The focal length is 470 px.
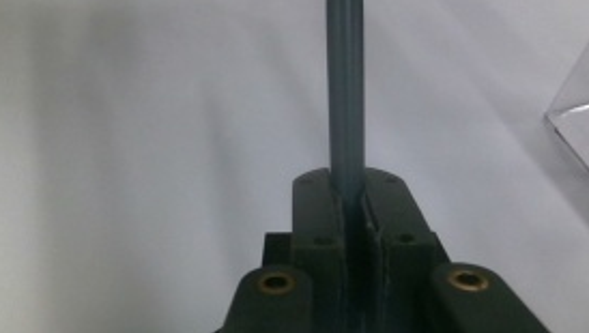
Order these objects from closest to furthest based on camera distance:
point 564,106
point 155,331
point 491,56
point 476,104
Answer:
1. point 155,331
2. point 564,106
3. point 476,104
4. point 491,56

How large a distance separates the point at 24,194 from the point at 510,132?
245mm

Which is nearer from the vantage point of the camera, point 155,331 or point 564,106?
point 155,331

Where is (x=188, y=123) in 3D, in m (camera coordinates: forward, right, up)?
(0.250, -0.056, 0.023)

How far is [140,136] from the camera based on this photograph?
245mm

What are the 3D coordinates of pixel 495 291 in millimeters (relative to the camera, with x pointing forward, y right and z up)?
(66, 29, -18)

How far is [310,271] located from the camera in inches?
3.00

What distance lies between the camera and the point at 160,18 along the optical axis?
0.304m

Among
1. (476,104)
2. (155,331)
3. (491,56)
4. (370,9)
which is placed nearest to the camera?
(155,331)

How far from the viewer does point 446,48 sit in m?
0.285

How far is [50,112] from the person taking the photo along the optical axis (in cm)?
25.5

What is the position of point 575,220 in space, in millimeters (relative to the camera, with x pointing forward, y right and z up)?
(212, 130, -25)

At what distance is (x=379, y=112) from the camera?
253 mm

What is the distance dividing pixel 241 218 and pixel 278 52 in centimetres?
11.6

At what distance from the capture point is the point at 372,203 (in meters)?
0.088

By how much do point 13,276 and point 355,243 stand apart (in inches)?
6.80

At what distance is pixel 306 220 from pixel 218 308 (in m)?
0.120

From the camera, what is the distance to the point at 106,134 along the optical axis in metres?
0.246

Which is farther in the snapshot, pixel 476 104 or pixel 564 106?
pixel 476 104

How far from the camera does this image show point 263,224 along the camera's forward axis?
8.39 inches

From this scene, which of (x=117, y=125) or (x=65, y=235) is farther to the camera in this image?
(x=117, y=125)

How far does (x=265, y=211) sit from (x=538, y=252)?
0.123 meters
